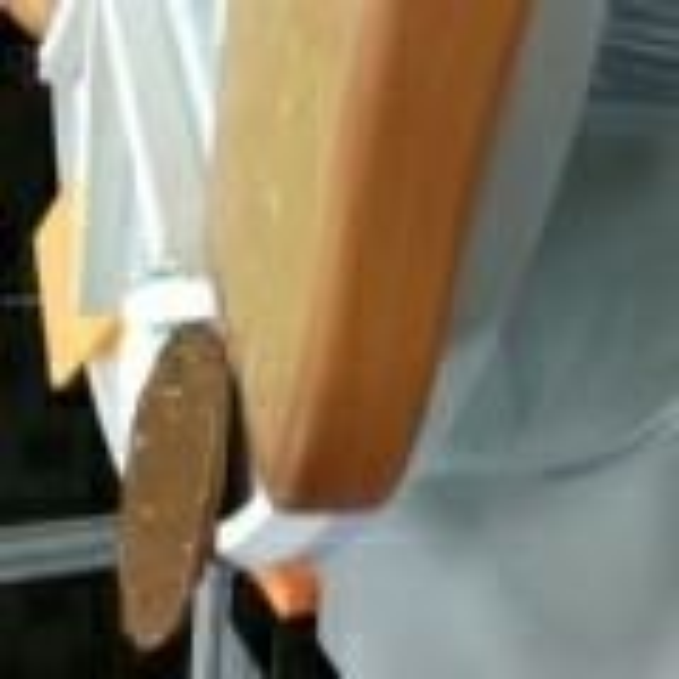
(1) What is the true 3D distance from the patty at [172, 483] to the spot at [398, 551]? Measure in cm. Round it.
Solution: 13 centimeters
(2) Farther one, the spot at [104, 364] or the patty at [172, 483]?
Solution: the spot at [104, 364]
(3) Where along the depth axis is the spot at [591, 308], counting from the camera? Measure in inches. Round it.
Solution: 6 inches
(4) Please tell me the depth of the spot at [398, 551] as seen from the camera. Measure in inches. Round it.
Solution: 12 inches
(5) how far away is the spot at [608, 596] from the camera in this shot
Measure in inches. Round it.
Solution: 8 inches
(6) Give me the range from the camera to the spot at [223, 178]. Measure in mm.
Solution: 129 millimeters
